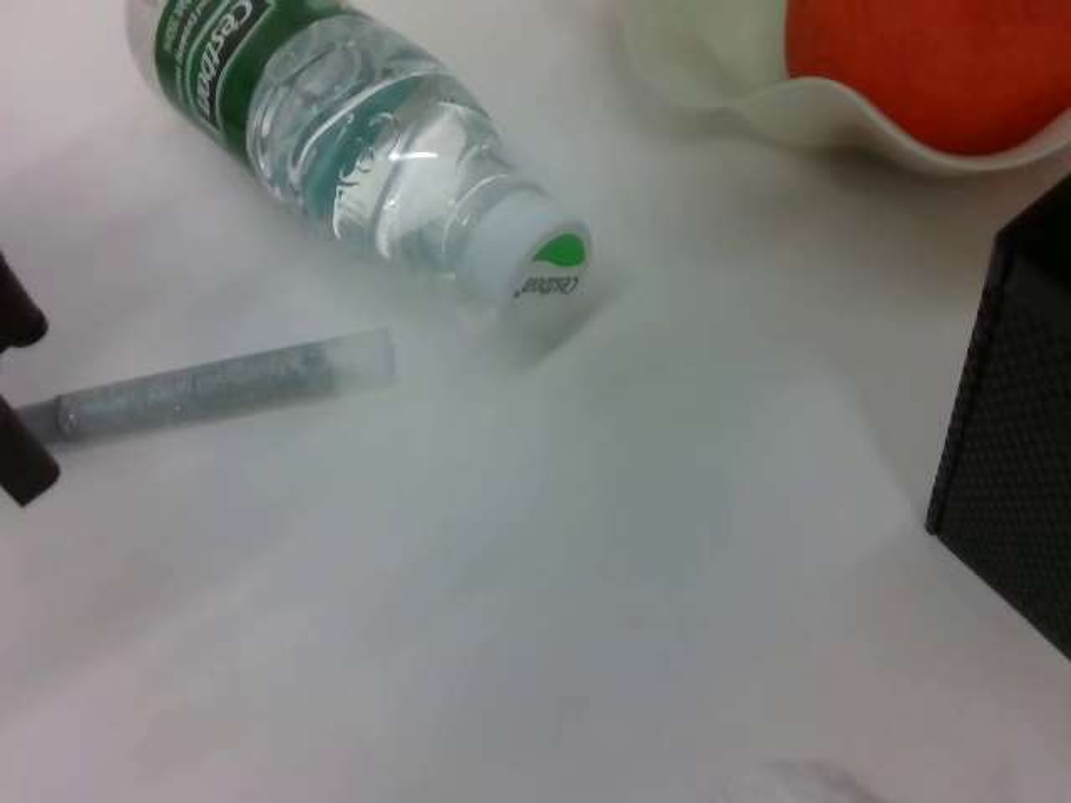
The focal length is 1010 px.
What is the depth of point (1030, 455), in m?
0.18
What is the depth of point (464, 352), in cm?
29.1
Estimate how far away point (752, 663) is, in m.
0.23
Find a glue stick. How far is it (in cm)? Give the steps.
Pixel: (218, 387)
Endpoints: (202, 363), (213, 420)
Apparent size = √((213 − 202)² + (420 − 363)²) = 58 px
Actual size ≈ 1.8 cm
Distance from the camera = focal length × actual size / apparent size = 1010 × 1.8 / 58 = 31.3 cm
